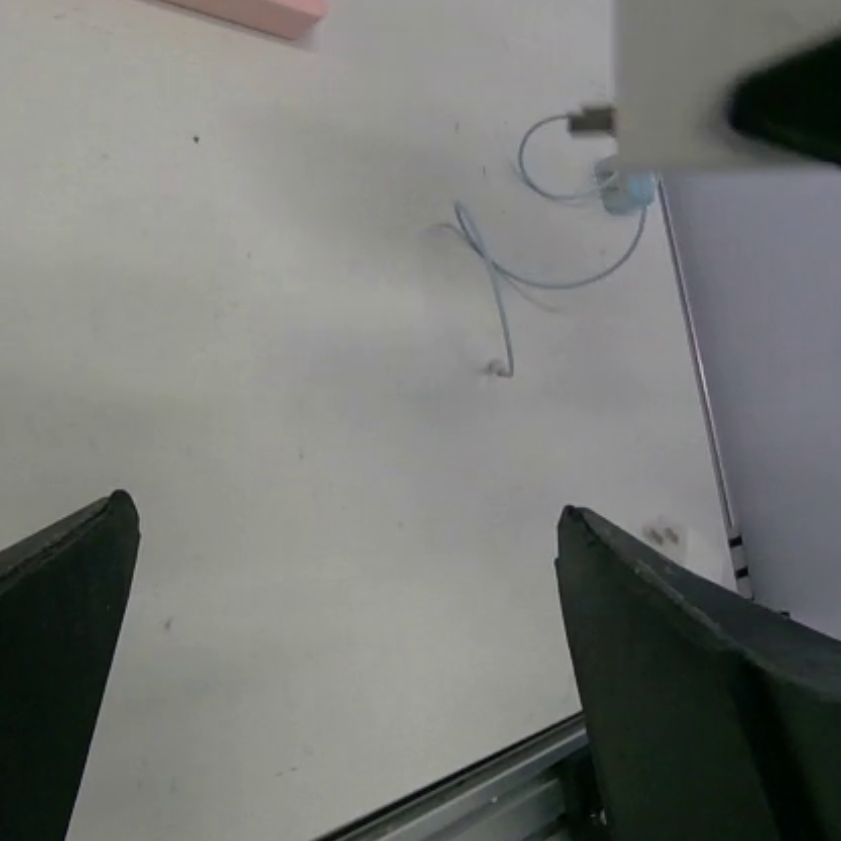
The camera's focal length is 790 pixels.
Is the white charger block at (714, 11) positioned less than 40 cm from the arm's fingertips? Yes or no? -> Yes
